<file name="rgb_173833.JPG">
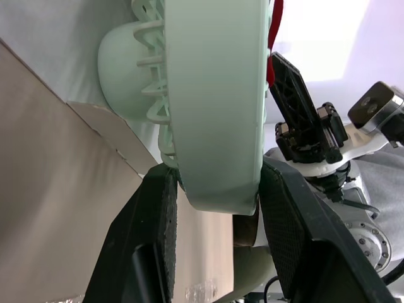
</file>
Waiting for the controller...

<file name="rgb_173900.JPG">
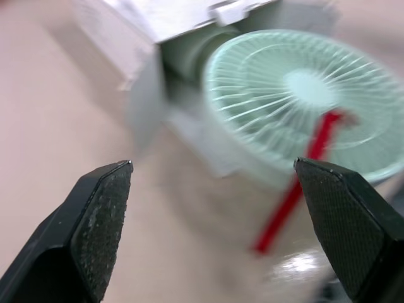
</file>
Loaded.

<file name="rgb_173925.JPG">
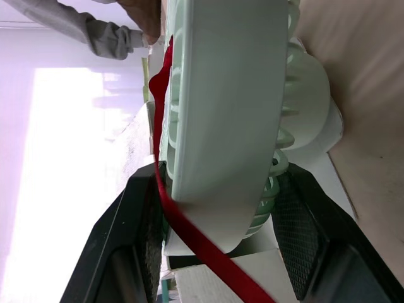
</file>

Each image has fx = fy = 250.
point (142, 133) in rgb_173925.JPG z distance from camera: 224 mm
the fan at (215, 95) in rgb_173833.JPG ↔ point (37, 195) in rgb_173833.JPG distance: 71 mm
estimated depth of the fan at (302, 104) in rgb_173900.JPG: 160 mm
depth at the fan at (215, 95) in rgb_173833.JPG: 63 mm
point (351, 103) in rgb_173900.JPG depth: 169 mm
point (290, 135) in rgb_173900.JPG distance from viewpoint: 144 mm
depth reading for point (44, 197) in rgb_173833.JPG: 87 mm
